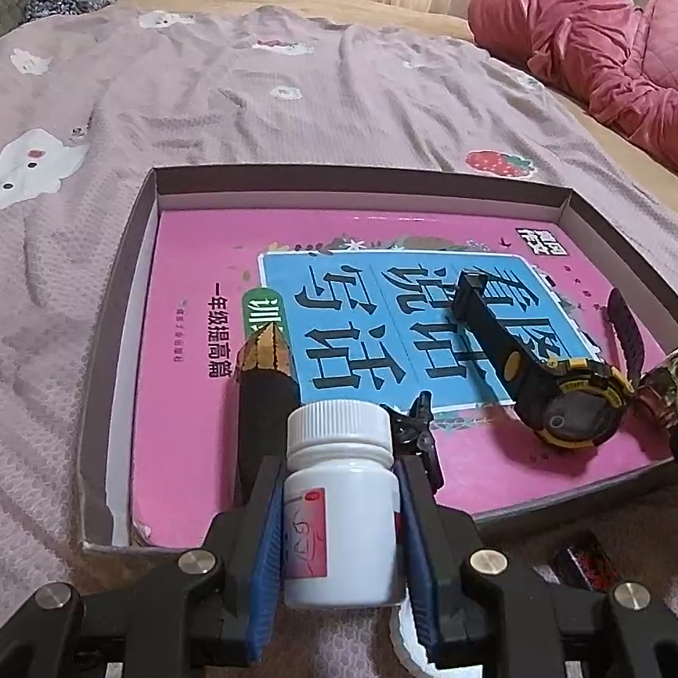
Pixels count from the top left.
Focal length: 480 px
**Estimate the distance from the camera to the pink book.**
19.1 centimeters

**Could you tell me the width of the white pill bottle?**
2.5 centimeters

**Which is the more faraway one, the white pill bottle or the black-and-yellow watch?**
the black-and-yellow watch

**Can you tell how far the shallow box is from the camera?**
29.1 centimeters

